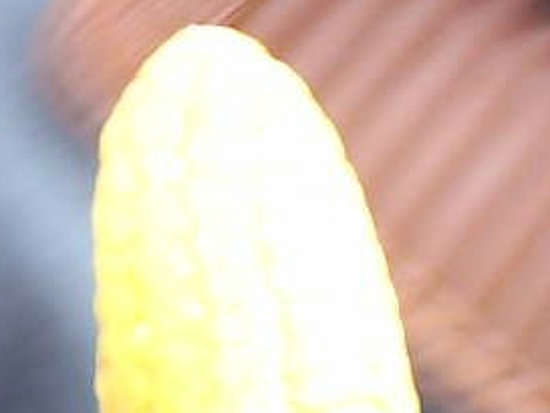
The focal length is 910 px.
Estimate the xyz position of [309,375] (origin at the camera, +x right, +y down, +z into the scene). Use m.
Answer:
(0.004, 0.019, 0.100)

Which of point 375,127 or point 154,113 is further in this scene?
point 375,127

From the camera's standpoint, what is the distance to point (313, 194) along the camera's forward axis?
10.6 centimetres

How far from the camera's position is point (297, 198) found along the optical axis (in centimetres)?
10.4

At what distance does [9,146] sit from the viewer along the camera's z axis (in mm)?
417

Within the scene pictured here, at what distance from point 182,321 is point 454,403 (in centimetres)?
28.4

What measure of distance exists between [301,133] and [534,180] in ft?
1.084

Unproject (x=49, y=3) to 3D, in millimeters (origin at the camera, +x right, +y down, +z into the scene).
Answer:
(-113, -102, 467)

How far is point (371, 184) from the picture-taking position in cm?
40.9

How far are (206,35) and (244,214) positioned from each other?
0.030 meters

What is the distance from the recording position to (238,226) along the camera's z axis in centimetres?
10.2

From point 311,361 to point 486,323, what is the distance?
0.296m

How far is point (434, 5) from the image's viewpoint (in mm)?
458

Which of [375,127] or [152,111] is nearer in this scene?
[152,111]

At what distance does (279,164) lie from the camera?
0.106 metres

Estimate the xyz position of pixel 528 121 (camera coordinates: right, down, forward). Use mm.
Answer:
(120, -40, 434)

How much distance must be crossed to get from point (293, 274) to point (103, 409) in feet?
0.096

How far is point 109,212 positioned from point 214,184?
0.013 meters

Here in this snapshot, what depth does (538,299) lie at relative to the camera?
1.281 feet

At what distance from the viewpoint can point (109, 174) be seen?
10.9cm
